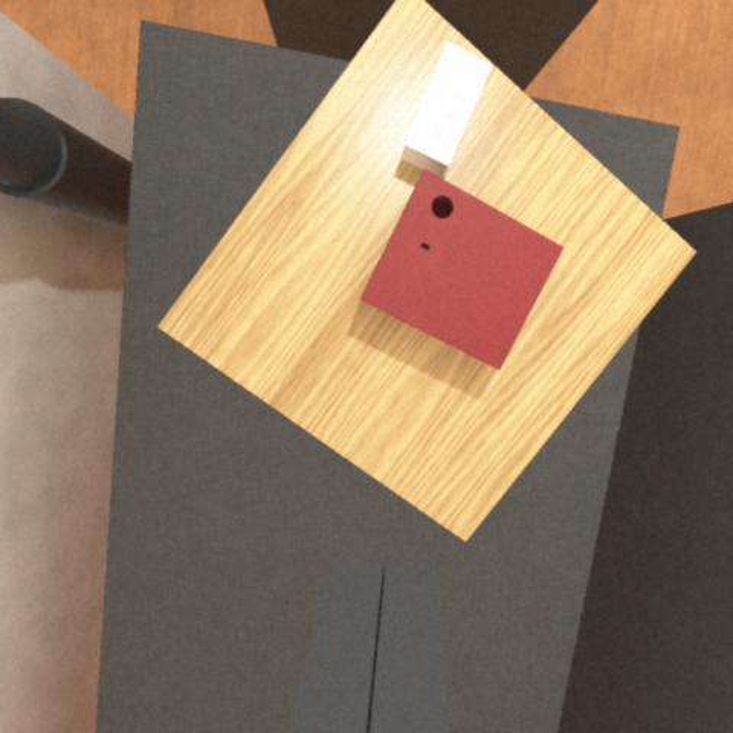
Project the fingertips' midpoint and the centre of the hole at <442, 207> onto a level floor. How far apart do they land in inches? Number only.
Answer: 7
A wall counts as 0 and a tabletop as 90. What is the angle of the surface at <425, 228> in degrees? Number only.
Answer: 90
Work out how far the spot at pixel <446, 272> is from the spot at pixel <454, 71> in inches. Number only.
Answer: 7
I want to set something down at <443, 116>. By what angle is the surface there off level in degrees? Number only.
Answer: 0
